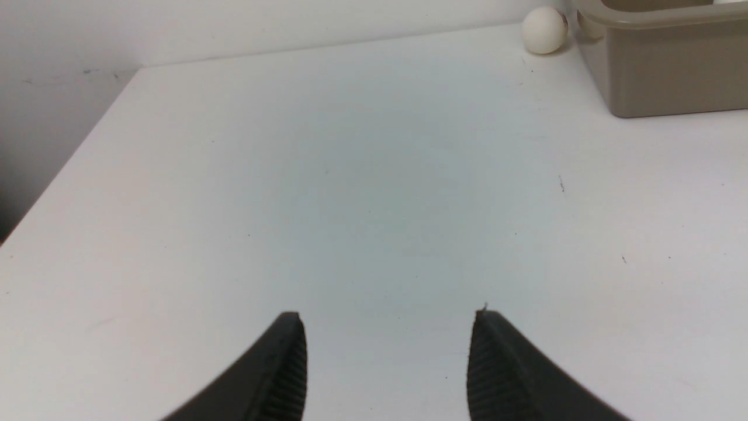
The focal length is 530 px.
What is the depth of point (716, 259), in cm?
29.6
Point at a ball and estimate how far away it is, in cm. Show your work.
Position in the image: (544, 25)
Edges: (522, 30), (567, 30)
Size in the image = 567 − 522 = 45 px
Physical size ≈ 3.9 cm
Distance from the camera = focal length × physical size ÷ size in the image = 530 × 3.9 ÷ 45 = 45.9 cm
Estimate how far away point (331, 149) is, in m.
0.43
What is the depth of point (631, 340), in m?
0.27
